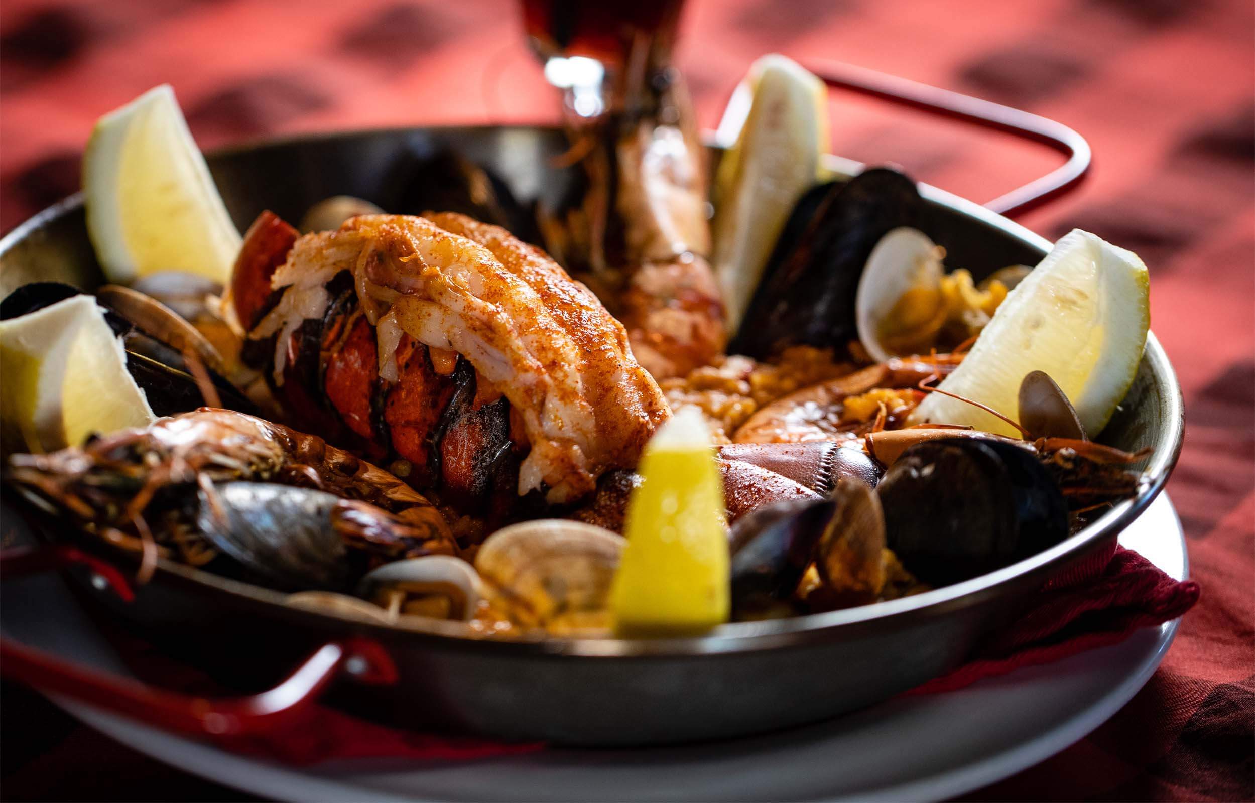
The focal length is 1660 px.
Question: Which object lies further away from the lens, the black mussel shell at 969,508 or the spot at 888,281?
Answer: Seen from the camera, of the black mussel shell at 969,508 and the spot at 888,281 the further one is the spot at 888,281.

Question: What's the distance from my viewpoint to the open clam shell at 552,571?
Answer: The open clam shell at 552,571 lies at roughly 36.2 centimeters from the camera.

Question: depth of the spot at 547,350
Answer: The distance between the lens and the spot at 547,350 is 42.2 centimeters.

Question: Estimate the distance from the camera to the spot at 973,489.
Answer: The depth of the spot at 973,489 is 38.7 centimeters.

